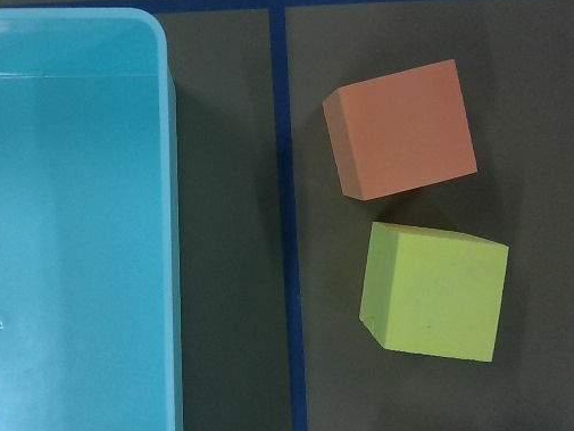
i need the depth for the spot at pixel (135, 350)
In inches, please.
It's roughly 13.2 in from the lens.
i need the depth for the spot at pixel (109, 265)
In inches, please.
It's roughly 13.0 in from the lens.
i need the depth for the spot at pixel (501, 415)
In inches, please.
It's roughly 14.2 in from the lens.
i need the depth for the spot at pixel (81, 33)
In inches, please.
It's roughly 9.5 in from the lens.
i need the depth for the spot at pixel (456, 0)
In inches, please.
It's roughly 13.1 in from the lens.
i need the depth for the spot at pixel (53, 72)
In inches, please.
It's roughly 12.2 in from the lens.
